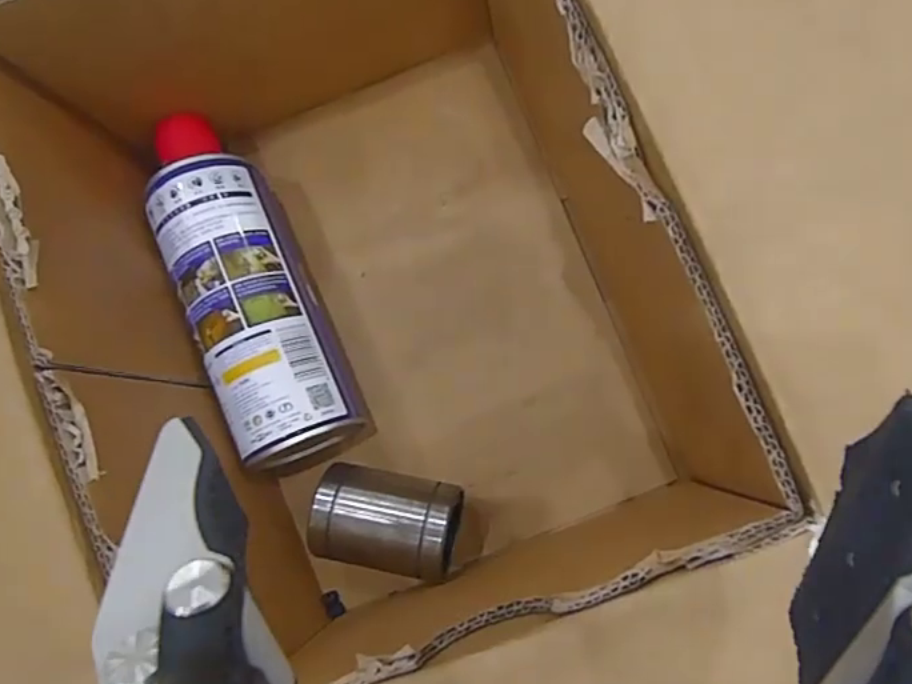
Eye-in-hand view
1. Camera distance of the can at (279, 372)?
Estimated at 30.6 centimeters.
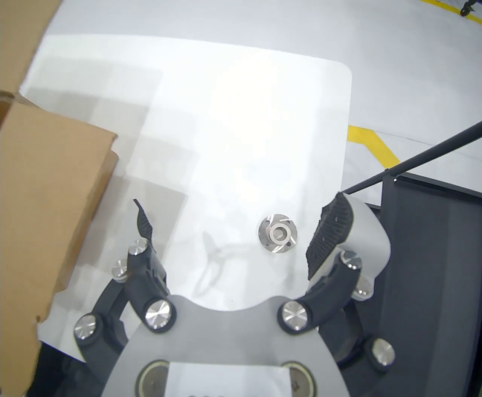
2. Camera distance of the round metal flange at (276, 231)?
Estimated at 26.1 centimeters.
